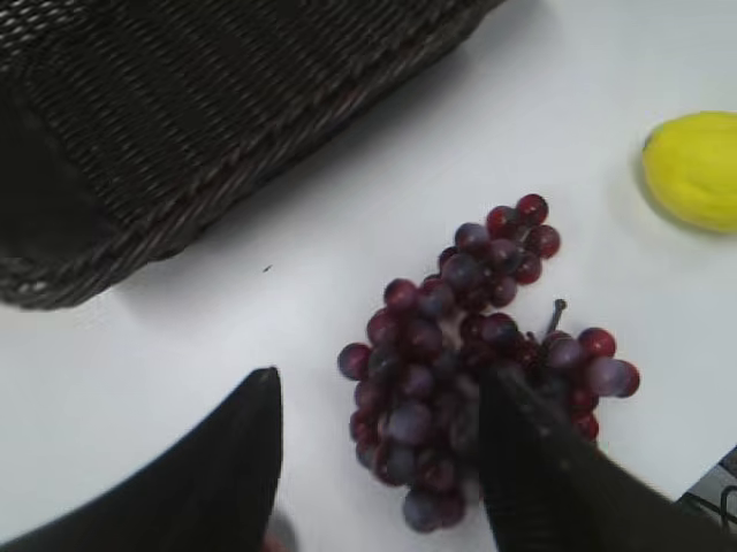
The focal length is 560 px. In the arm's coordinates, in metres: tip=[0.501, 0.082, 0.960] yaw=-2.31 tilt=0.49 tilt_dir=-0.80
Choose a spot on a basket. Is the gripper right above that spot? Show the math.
Basket: pixel (174, 115)
Where the gripper would land: (364, 368)
Gap right in the picture ≈ -0.112 m
Gap up in the picture ≈ 0.143 m
Picture right, in the arm's axes = (cos(yaw), sin(yaw)) = (cos(-2.31), sin(-2.31)) = (-0.674, -0.739)
Picture up, in the arm's axes = (-sin(yaw), cos(yaw)) = (0.739, -0.674)
Move = gap right × picture right + gap up × picture up = -0.112 × (-0.674, -0.739) + 0.143 × (0.739, -0.674) = (0.181, -0.014) m
New position = tip + move = (0.501, 0.082) + (0.181, -0.014) = (0.682, 0.068) m
Distance to move = √(0.181² + (-0.014)²) = 0.182 m
Lined up (within 0.02 m)? 0.182 ≥ 0.02, so no
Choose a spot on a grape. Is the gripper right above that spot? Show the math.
Grape: pixel (484, 334)
Where the gripper would land: (364, 368)
Gap right in the picture ≈ 0.060 m
Gap up in the picture ≈ 0.018 m
Picture right, in the arm's axes = (cos(yaw), sin(yaw)) = (cos(-2.31), sin(-2.31)) = (-0.674, -0.739)
Picture up, in the arm's axes = (-sin(yaw), cos(yaw)) = (0.739, -0.674)
Move = gap right × picture right + gap up × picture up = 0.060 × (-0.674, -0.739) + 0.018 × (0.739, -0.674) = (-0.027, -0.056) m
New position = tip + move = (0.501, 0.082) + (-0.027, -0.056) = (0.474, 0.026) m
Distance to move = √((-0.027)² + (-0.056)²) = 0.062 m
Lined up (within 0.02 m)? 0.062 ≥ 0.02, so no
